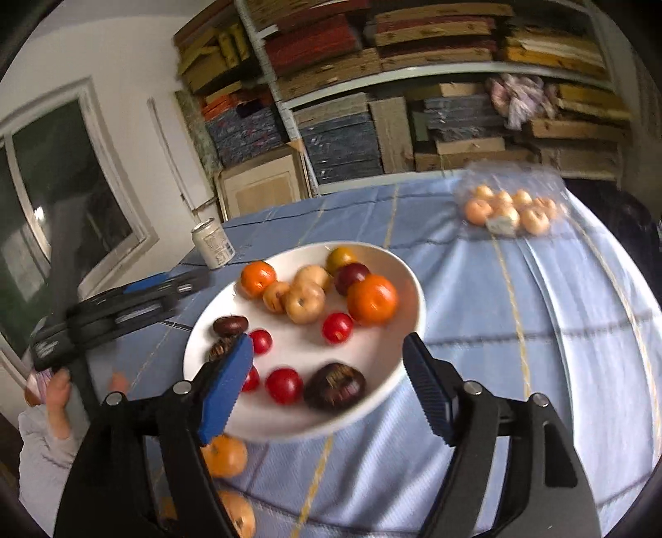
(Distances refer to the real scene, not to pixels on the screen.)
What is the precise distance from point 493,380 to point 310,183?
1307 millimetres

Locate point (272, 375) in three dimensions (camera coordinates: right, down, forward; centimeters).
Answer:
(-4.4, 8.2, 18.9)

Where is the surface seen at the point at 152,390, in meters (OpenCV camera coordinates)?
(-0.235, 0.158, 0.254)

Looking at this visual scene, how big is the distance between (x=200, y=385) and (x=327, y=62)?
4.281ft

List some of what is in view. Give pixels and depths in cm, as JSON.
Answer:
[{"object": "table", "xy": [538, 331], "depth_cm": 16.6}]

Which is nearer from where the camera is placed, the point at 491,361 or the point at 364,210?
the point at 491,361

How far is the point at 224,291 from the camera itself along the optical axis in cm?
31.9

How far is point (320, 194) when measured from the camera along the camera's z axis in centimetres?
139.4

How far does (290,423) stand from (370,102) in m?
1.284

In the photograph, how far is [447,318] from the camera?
0.221m

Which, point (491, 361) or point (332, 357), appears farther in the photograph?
point (332, 357)

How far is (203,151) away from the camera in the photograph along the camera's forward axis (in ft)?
4.576

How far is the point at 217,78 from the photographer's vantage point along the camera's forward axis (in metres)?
1.125

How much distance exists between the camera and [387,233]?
0.376m

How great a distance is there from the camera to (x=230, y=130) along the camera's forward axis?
1353 mm

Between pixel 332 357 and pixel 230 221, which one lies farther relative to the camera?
pixel 230 221

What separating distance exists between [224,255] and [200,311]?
13.3cm

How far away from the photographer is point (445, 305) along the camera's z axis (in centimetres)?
23.4
